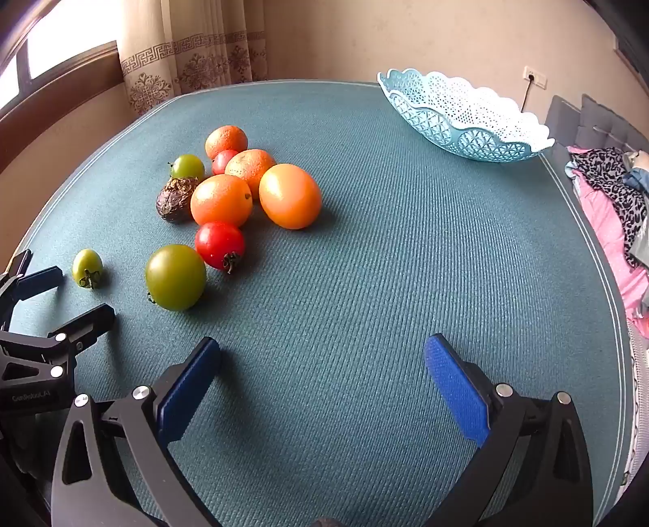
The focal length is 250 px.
Measured from the camera, the blue basket @ [463, 118] is ten inches away.
Depth-wise, the spot at [502, 251] exceeds the spot at [437, 373] by two inches.
The segment joining the spot at [179, 330] and the spot at [319, 469] has a length of four inches.
In camera coordinates, the spot at [319, 469] has a depth of three inches.
Out of the spot at [145, 226] and the spot at [179, 330], the one further from the camera is the spot at [145, 226].
